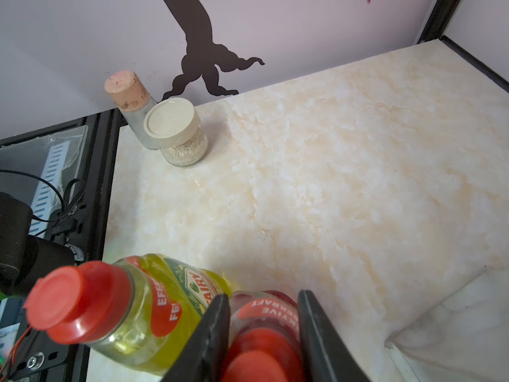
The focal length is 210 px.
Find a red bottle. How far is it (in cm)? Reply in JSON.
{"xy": [264, 357], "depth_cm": 6.4}
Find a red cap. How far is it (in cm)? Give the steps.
Location: (78, 301)
Opposite edges: (72, 266), (87, 342)
Apparent size = √((87 - 72)² + (342 - 266)²) = 77 px
Real size ≈ 2.9 cm
Depth = focal length · real size / apparent size = 210 · 2.9 / 77 = 7.9 cm
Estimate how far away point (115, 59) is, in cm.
39.6
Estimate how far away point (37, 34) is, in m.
0.34
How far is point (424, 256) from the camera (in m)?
0.26
